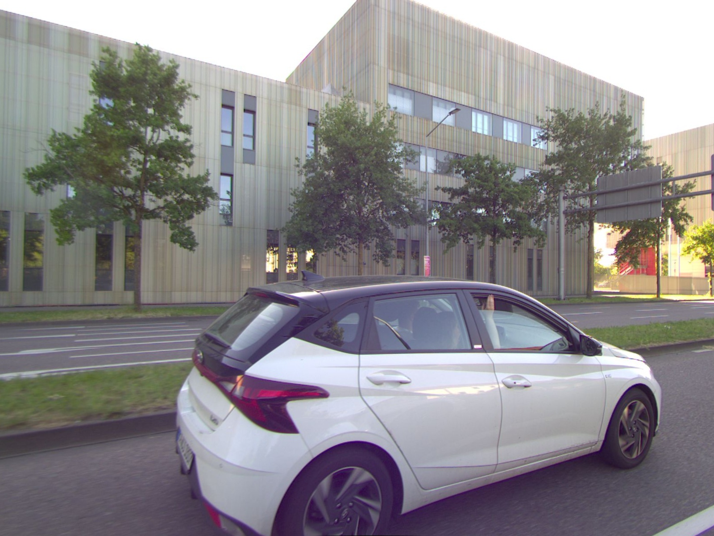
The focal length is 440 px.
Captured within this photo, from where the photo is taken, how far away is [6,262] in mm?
21249

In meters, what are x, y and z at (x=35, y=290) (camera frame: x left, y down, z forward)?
(15.57, 1.03, 21.89)

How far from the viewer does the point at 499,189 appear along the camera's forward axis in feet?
83.3

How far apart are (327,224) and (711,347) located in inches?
751

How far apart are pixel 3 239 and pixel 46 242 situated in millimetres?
5265

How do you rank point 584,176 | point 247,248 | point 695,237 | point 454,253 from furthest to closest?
point 695,237
point 454,253
point 584,176
point 247,248

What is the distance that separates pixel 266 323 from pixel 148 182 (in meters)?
19.2

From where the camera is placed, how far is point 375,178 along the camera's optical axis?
19629mm

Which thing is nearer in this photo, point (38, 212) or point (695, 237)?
point (38, 212)

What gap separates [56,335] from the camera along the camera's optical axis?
11.0 meters

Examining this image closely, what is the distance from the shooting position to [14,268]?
2148 centimetres

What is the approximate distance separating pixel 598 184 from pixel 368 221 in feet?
57.9

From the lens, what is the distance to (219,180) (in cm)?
2888

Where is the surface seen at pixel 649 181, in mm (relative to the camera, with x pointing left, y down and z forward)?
(-17752, -5042, 26097)

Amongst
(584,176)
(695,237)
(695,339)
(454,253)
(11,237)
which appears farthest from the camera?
(695,237)

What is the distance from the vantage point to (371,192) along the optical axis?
20.3 m

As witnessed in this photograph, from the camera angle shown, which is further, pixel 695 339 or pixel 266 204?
pixel 266 204

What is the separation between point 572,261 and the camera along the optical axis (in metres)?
42.8

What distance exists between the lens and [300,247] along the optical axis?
906 inches

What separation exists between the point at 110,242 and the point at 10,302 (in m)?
4.95

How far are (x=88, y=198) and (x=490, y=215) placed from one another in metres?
21.6

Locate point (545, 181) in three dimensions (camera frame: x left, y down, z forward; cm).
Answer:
(-1411, -621, 3232)
